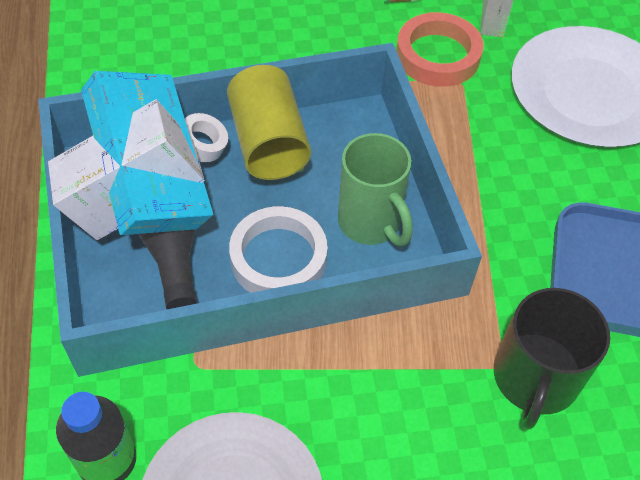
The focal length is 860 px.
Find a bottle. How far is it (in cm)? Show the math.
Pixel: (95, 438)
Endpoints: (65, 453), (124, 423)
Span in pixels = sqrt((124 - 65)^2 + (453 - 423)^2) = 66 px
Real span ≈ 5.2 cm
Depth = focal length * real span / span in pixels = 860 * 5.2 / 66 = 67.8 cm
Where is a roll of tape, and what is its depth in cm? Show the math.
Pixel: (210, 130)
Endpoints: (200, 113), (217, 158)
Span in pixels = sqrt((217 - 200)^2 + (158 - 113)^2) = 48 px
Real span ≈ 5.6 cm
Depth = focal length * real span / span in pixels = 860 * 5.6 / 48 = 100.3 cm
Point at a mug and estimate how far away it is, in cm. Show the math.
Pixel: (373, 203)
Endpoints: (375, 133), (375, 244)
Span in pixels = 244 - 133 = 111 px
Real span ≈ 12.0 cm
Depth = focal length * real span / span in pixels = 860 * 12.0 / 111 = 93.0 cm
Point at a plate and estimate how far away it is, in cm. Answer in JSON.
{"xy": [582, 84], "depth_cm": 105.8}
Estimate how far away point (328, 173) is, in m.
0.97
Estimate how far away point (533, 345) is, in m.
0.86
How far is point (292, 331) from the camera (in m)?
0.86
